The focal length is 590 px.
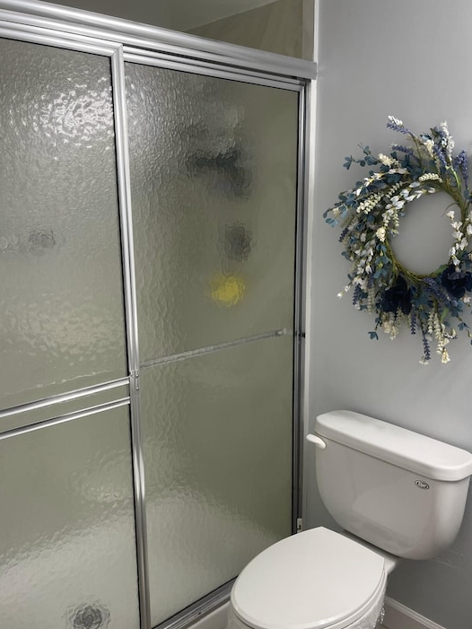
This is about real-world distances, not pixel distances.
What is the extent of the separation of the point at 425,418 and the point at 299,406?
51 cm

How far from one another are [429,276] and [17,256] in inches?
43.8

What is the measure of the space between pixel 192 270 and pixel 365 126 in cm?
72

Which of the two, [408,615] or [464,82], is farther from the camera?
[408,615]

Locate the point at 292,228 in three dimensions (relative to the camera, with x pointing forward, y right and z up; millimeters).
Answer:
(2075, 197, 301)

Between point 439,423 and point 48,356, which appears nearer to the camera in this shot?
point 48,356

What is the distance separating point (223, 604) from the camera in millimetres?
2091

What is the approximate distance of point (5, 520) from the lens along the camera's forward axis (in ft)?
4.89

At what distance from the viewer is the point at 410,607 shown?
2011mm

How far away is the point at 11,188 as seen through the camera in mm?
1372

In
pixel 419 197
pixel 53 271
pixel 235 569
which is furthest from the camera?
pixel 235 569

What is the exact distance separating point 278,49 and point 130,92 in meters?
0.73

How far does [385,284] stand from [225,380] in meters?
0.60

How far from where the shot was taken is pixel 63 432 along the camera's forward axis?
1561 mm

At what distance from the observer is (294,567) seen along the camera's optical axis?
1662mm

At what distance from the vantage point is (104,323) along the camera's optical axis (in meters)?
1.60

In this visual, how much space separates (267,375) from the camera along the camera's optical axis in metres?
2.10

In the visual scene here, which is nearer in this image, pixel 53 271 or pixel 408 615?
pixel 53 271

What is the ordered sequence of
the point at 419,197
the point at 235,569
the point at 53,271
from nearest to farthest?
the point at 53,271 < the point at 419,197 < the point at 235,569

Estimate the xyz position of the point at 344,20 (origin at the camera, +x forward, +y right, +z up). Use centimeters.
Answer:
(187, 34, 93)

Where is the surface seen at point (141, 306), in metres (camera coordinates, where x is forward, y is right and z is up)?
(1.68, -0.27, 0.02)

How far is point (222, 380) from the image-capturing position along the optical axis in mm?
1958

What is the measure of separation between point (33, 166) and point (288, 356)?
3.68ft
